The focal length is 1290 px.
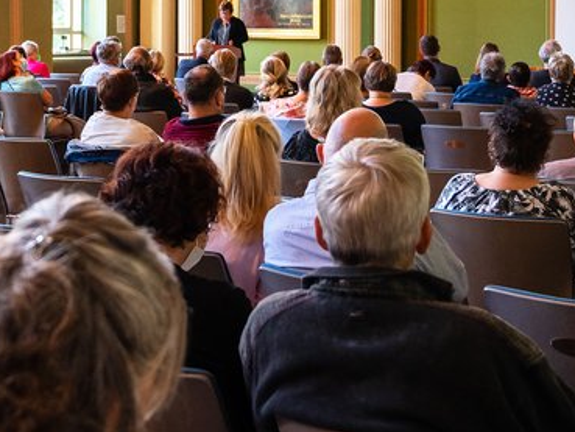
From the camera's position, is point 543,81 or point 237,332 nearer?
point 237,332

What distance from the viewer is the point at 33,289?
3.47ft

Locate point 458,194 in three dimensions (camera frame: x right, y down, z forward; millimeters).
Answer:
(543, -72, 4193)

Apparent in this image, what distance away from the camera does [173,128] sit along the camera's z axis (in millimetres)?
5800

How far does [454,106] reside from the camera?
8710 mm

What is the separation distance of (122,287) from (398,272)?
3.66 feet

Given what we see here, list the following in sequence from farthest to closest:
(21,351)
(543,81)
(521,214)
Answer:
(543,81)
(521,214)
(21,351)

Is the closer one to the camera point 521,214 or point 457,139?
point 521,214

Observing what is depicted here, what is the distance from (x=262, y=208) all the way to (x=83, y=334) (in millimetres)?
2655

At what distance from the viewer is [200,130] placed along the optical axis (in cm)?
569

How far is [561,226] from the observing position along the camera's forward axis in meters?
3.77

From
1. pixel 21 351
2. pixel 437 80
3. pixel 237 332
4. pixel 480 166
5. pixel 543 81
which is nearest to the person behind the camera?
pixel 21 351

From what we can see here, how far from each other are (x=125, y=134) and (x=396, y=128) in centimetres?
167

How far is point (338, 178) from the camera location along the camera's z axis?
2.41m

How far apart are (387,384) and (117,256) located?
1028 millimetres

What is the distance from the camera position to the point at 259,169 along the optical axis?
3.73 meters

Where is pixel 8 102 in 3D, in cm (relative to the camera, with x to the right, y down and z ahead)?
(-192, -78, 872)

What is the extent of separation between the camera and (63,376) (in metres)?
1.04

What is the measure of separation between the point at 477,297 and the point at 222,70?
17.3 feet

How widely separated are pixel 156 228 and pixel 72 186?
205cm

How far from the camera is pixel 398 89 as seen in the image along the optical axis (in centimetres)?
1071

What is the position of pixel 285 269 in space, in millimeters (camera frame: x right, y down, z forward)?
(-5, 132, 3252)

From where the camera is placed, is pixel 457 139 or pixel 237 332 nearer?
pixel 237 332
